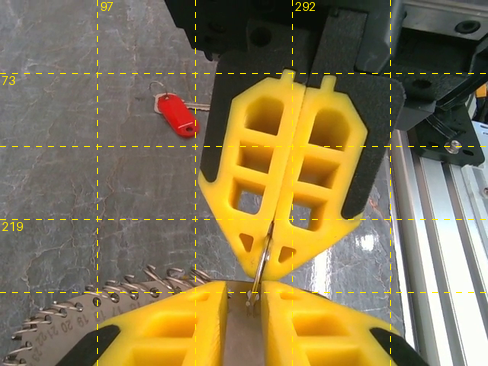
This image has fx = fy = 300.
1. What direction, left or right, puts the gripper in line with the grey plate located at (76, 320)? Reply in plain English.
The side of the gripper that the grey plate located at (76, 320) is on is the left.
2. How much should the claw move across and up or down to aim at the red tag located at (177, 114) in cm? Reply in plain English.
The lateral and vertical move bringing the gripper in line with the red tag located at (177, 114) is 5.8 centimeters to the left and 1.4 centimeters up.
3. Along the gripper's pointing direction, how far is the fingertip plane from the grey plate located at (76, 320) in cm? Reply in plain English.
The forward distance from the fingertips along the tool axis to the grey plate located at (76, 320) is 1.4 centimeters.
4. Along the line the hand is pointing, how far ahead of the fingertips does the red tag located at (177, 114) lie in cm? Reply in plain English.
The remaining forward travel before the fingers are even with the red tag located at (177, 114) is 18.5 centimeters.
